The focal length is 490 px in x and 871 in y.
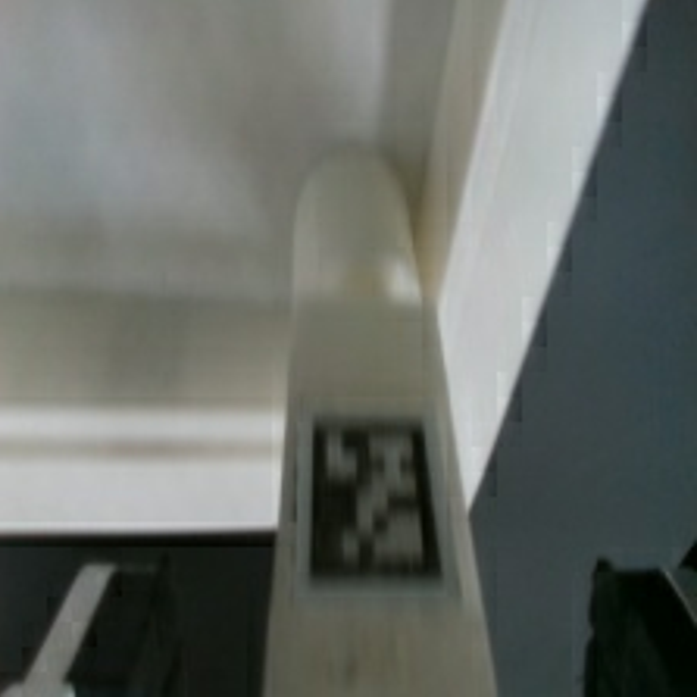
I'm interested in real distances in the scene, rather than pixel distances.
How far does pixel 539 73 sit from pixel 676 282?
0.097m

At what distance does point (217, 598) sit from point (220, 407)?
9.2 cm

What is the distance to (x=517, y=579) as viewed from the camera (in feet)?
0.764

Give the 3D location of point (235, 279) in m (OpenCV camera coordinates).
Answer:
(-0.032, -0.011, 0.139)

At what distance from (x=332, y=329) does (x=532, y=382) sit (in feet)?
0.306

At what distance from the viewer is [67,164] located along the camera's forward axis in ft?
0.389

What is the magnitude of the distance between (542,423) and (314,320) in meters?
0.109

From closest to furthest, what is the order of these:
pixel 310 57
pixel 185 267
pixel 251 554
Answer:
pixel 310 57, pixel 185 267, pixel 251 554

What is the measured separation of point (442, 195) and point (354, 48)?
2.8 cm

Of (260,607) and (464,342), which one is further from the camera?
(260,607)

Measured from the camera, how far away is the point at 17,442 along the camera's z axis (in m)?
0.133

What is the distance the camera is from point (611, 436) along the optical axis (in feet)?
0.623

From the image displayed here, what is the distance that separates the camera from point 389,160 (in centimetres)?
12.6

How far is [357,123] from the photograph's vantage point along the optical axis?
0.121m

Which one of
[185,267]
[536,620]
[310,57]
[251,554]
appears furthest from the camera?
[536,620]

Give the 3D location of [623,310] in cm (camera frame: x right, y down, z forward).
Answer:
(9.0, -0.7, 16.1)

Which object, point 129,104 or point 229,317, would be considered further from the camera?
point 229,317

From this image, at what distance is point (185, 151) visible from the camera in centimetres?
12.0

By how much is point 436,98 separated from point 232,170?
0.051m

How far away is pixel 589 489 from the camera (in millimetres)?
205

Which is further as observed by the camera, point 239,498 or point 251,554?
point 251,554

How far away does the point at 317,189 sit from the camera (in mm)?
127

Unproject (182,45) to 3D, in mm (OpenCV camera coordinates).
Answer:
(-36, -37, 108)
